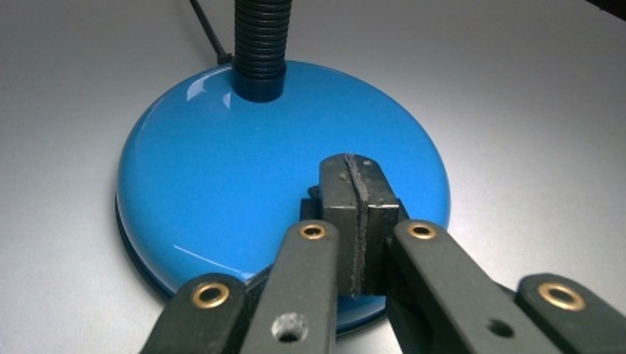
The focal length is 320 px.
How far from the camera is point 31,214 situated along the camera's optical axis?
12.1cm

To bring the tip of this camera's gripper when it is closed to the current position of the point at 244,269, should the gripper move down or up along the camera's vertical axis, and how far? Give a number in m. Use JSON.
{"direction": "down", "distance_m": 0.026}

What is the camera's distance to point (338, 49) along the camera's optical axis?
0.798ft

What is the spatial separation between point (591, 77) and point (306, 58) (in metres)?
0.26

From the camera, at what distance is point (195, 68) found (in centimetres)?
19.6

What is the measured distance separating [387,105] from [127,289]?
134mm

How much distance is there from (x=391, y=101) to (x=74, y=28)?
0.683 ft

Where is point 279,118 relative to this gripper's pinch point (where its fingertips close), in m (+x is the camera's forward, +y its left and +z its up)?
(0.028, 0.024, 0.027)

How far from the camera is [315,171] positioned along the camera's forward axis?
12.3 cm

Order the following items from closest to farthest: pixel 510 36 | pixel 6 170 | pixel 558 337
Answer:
pixel 558 337, pixel 6 170, pixel 510 36

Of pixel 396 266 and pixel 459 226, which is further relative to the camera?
pixel 459 226

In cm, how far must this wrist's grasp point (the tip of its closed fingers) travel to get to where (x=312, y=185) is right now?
1.2

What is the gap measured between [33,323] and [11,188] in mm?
61

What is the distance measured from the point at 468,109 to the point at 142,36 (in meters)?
0.23

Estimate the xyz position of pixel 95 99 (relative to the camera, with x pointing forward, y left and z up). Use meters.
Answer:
(0.167, 0.114, 0.041)

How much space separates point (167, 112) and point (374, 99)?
3.74 inches

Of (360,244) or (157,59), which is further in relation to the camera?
(157,59)

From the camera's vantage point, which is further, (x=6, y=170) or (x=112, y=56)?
(x=112, y=56)

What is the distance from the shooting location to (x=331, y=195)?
0.08 meters

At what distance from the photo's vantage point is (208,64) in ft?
0.66

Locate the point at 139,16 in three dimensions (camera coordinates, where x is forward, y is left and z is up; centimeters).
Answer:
(22.8, 12.5, 11.5)

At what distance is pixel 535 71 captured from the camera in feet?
0.91

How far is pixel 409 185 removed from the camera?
0.419 ft

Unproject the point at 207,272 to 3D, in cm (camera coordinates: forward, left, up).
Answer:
(9.5, 3.1, -2.8)

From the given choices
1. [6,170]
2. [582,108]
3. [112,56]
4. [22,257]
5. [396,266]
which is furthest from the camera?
[582,108]

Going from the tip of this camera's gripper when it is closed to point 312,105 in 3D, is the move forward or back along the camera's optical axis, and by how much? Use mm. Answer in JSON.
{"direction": "forward", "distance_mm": 37}

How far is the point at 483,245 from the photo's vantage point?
14.5 cm
